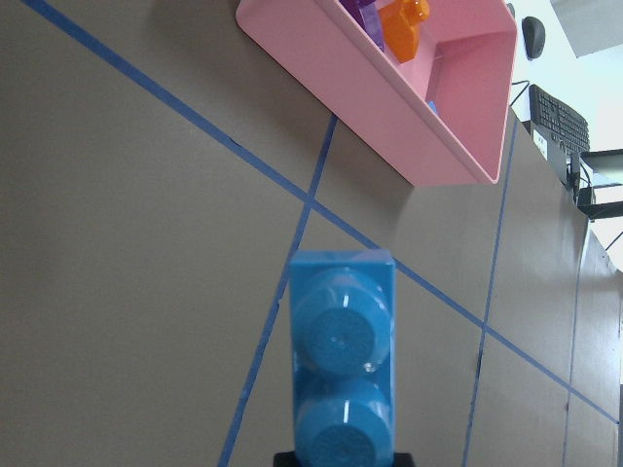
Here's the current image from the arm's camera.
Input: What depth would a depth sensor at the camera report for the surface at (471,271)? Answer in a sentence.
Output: That's 66 cm.
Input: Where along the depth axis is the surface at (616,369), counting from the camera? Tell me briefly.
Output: About 120 cm from the camera.
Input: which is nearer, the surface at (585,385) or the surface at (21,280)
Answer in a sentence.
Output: The surface at (21,280) is closest.
